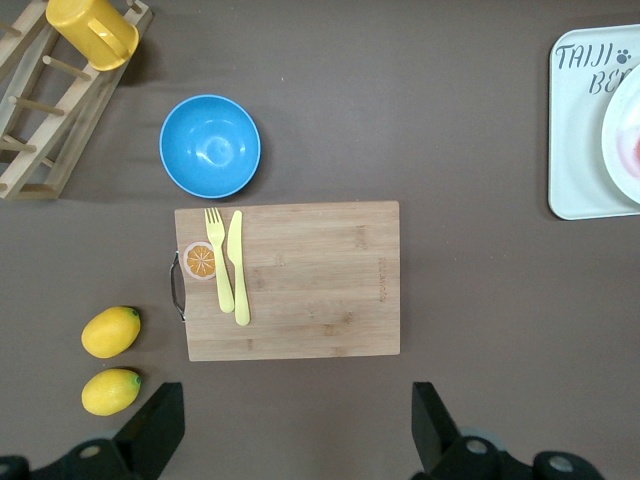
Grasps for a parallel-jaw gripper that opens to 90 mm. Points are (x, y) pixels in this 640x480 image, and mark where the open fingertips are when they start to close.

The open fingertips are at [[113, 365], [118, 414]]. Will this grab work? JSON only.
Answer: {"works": true}

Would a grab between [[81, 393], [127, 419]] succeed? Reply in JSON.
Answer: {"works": false, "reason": "slips"}

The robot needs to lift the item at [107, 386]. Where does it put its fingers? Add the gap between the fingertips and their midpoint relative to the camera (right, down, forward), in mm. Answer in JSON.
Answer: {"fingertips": [[92, 370], [135, 408]], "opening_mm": 88, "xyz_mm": [-320, 222, 587]}

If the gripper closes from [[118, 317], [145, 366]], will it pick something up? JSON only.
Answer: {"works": false, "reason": "finger_hits_object"}

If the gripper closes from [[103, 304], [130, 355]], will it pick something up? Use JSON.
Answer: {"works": true}

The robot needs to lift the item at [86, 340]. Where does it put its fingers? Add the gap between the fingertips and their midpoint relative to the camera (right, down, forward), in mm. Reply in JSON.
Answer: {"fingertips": [[97, 307], [132, 352]], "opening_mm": 85, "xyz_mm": [-310, 129, 574]}

